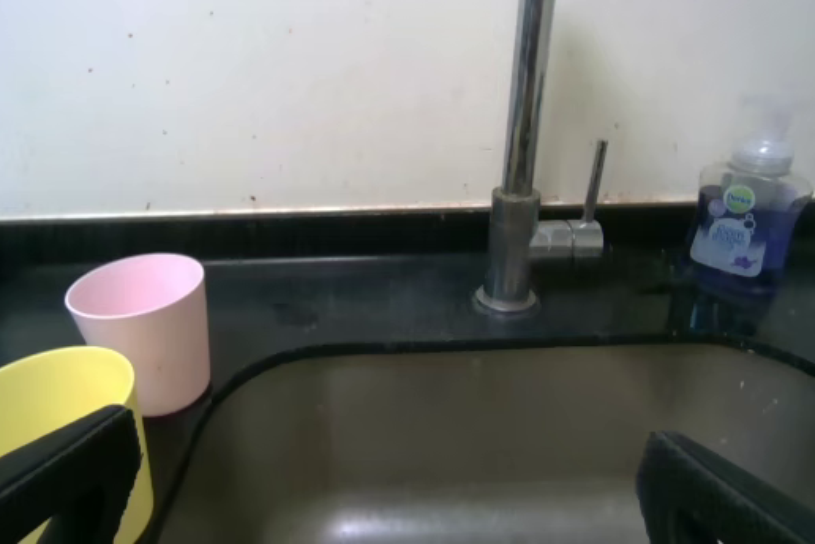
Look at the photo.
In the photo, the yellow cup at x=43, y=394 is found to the left of the gripper.
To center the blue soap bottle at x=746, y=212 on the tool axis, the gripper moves 278mm right and 80mm down.
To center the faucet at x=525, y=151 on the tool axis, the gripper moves 91mm right and 26mm down.
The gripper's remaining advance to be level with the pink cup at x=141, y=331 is 163mm.
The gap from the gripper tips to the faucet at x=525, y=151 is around 305mm.
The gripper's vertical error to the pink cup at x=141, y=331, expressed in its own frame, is 93mm down.
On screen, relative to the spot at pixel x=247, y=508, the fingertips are higher.
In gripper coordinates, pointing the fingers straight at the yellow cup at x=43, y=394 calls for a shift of 170mm left and 97mm down.
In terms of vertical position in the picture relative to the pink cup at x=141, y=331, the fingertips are further down.
